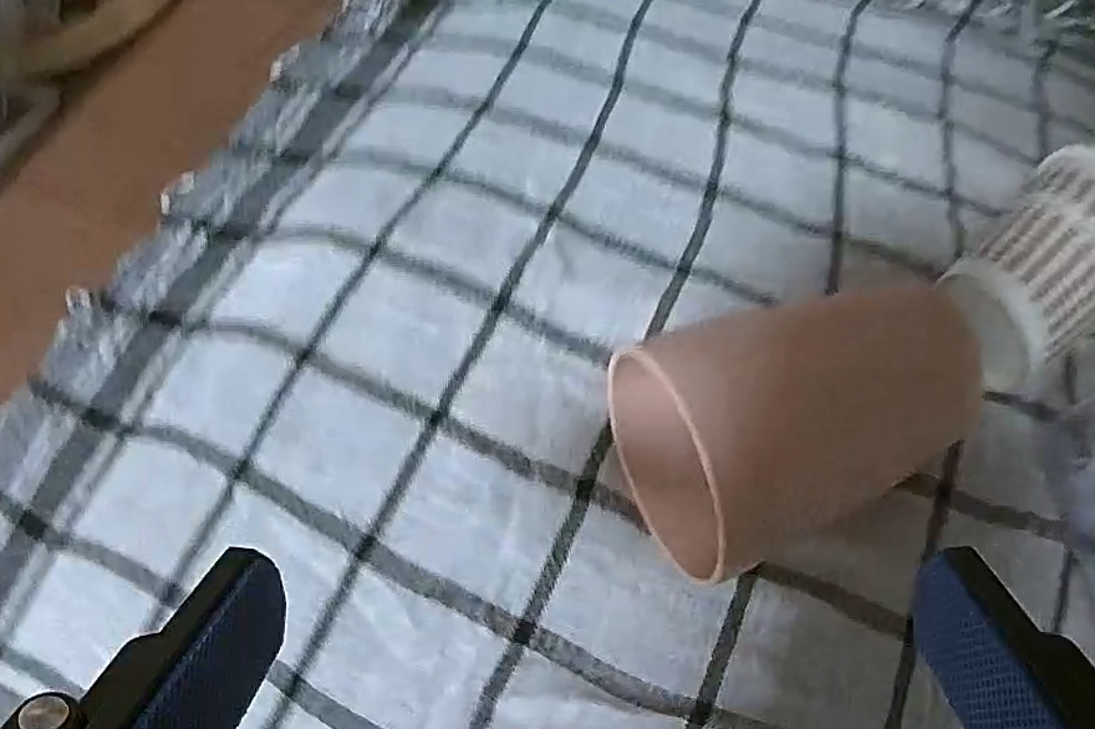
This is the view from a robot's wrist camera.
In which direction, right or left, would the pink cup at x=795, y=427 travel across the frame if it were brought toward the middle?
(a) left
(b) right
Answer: a
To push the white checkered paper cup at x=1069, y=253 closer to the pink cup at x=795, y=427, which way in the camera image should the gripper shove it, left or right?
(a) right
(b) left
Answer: b
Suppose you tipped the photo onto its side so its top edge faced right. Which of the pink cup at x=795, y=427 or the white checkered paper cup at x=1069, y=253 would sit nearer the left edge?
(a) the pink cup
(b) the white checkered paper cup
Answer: a
